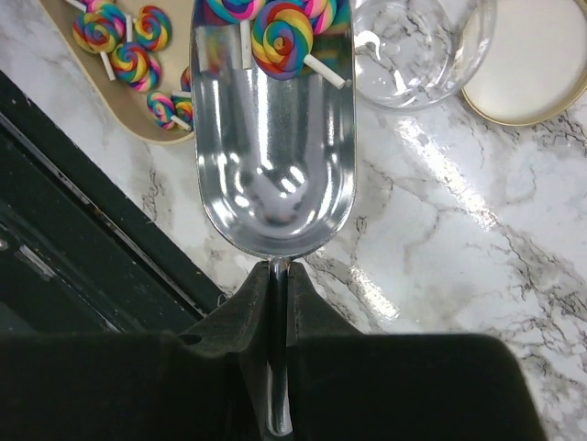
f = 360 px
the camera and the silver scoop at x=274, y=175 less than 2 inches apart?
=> no
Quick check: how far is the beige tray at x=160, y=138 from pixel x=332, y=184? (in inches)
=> 6.2
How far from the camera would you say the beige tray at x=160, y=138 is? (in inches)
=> 9.3
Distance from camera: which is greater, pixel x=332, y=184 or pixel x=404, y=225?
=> pixel x=404, y=225
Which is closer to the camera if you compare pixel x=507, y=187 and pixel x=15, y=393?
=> pixel x=15, y=393
